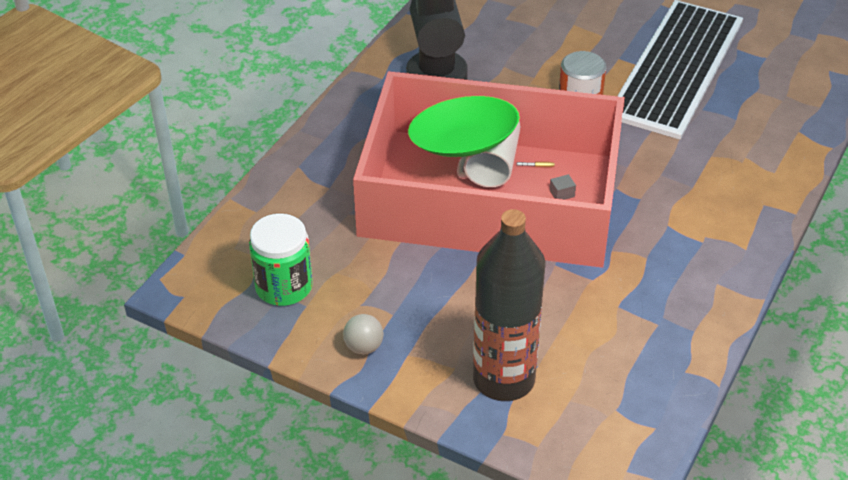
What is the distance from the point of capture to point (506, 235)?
1640 mm

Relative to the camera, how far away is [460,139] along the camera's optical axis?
2.069 m

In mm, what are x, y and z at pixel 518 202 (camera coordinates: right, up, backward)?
(138, 55, -1939)

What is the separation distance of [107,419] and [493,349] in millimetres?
1168

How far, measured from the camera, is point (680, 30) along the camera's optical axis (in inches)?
94.01

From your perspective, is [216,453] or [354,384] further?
[216,453]

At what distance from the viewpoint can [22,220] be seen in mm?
2539

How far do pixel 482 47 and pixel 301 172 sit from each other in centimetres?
44.7

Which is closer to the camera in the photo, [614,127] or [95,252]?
[614,127]

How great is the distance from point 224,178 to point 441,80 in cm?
113.4

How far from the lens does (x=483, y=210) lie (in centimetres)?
196.3

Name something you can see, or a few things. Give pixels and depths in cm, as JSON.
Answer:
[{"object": "ball", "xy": [363, 334], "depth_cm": 184.8}, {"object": "keyboard", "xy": [677, 68], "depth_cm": 231.4}]

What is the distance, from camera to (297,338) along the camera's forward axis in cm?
190.9

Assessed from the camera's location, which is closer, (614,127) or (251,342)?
(251,342)

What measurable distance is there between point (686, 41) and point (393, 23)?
52.9 centimetres

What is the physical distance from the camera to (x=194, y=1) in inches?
143.32

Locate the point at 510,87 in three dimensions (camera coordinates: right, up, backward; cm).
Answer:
(13.8, 24.3, -211.5)

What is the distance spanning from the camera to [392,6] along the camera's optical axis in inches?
142.46
